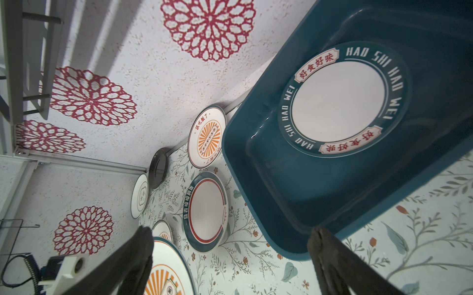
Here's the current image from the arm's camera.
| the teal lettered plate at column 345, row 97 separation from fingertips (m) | 0.262 |
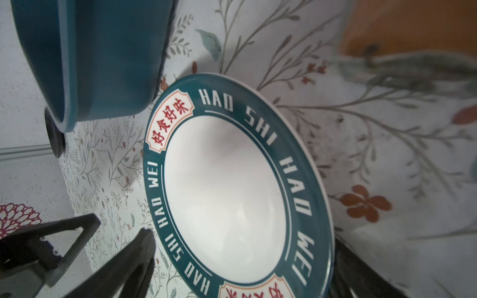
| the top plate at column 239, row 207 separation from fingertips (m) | 0.031 |
